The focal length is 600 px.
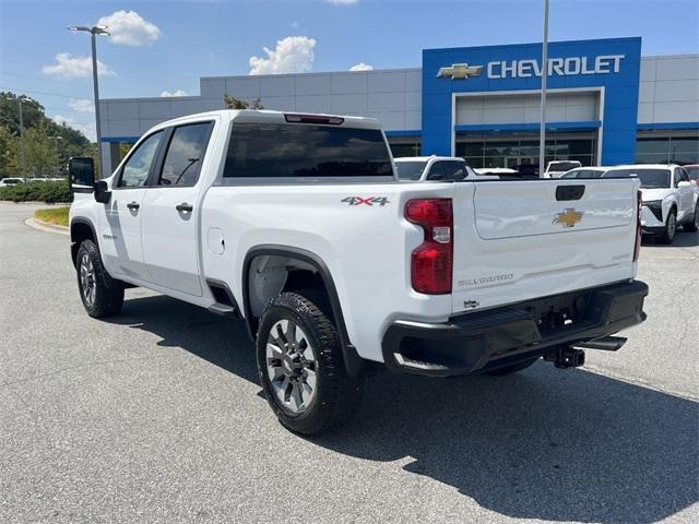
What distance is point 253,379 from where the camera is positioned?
4824 mm

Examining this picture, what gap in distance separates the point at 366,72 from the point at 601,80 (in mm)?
13221

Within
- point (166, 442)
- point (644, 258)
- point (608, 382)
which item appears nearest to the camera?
point (166, 442)

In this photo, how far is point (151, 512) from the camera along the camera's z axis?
2941 mm

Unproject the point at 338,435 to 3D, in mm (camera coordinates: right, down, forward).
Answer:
(-72, 1089, 3777)

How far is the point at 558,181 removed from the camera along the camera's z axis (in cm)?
339

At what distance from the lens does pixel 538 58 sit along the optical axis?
33.0 metres

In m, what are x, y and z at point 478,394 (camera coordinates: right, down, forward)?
(0.97, 1.00, 4.51)

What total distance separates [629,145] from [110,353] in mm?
33845

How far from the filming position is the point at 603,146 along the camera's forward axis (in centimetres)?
3356

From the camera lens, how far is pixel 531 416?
4105 mm

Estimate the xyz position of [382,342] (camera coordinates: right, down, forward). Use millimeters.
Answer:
(174, 420, 3145)

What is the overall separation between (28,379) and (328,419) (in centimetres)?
277

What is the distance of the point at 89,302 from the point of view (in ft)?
22.6

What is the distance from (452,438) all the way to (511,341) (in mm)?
977

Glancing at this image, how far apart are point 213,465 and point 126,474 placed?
0.47 m

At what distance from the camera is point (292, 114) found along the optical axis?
16.4ft

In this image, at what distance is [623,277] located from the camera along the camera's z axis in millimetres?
3973

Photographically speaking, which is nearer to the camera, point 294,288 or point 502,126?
point 294,288

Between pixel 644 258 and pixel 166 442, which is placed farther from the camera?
pixel 644 258

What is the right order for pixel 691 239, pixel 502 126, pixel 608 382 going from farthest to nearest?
1. pixel 502 126
2. pixel 691 239
3. pixel 608 382

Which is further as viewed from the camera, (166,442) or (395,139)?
(395,139)

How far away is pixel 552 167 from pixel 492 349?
25820 millimetres
